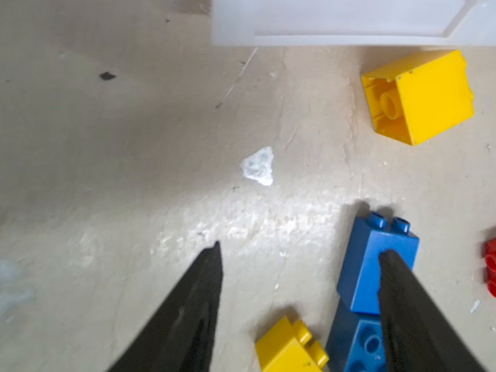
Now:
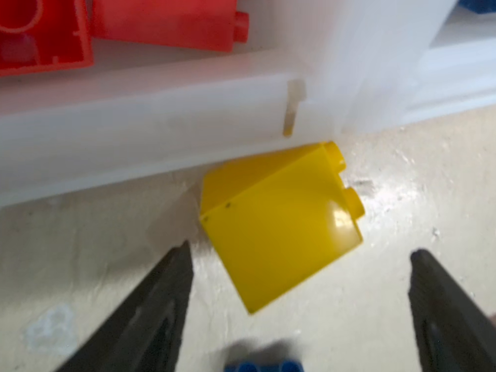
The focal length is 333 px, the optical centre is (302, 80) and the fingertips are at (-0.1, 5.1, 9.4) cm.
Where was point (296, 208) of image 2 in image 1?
[444, 85]
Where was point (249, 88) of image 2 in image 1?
out of view
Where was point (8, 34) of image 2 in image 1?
out of view
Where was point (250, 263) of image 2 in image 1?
[419, 111]
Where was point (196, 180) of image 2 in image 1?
[354, 76]
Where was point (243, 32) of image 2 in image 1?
out of view
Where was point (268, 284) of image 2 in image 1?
[424, 129]
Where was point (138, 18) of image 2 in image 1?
out of view
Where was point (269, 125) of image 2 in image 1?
[444, 25]
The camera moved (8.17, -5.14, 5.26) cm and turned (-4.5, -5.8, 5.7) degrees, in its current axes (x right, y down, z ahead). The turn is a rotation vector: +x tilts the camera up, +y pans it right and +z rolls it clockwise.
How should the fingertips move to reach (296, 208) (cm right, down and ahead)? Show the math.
Same point in image 1: (444, 85)
Lens distortion: small
Without the rotation = (444, 85) rotated by (4.5, 5.8, -5.7) degrees = (485, 42)
Disparity in x = 485 - 296 = 189 px
Pixels from centre = 485 - 302 = 183 px
Depth = (focal length · move right - pixels from centre · move ahead) / disparity = (333 · 8.17 - 183 · 5.26) / 189 = (2720.61 - 962.58) / 189 = 1758.03 / 189 = 9.3 cm
Right of the camera ≈ -0.2 cm
Down from the camera ≈ 3.3 cm
Offset = (right, down, depth) - fingertips = (-0.2, 3.3, 9.3) - (-0.1, 5.1, 9.4) = (-0.1, -1.8, -0.1) cm
Is that point where the fingertips would close? maybe
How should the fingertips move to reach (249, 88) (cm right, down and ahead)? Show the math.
Same point in image 1: out of view, so can't triangulate
Depth by eye ≈ 7.4 cm
Right of the camera = (x - centre x) · depth / focal length = (249 - 302) · 7.4 / 333 = -1.2 cm
Down from the camera = (y - centre y) · depth / focal length = (88 - 80) · 7.4 / 333 = 0.2 cm
Offset = (right, down, depth) - fingertips = (-1.2, 0.2, 7.4) - (-0.1, 5.1, 9.4) = (-1.1, -4.9, -2.0) cm
Is that point where the fingertips would close? no
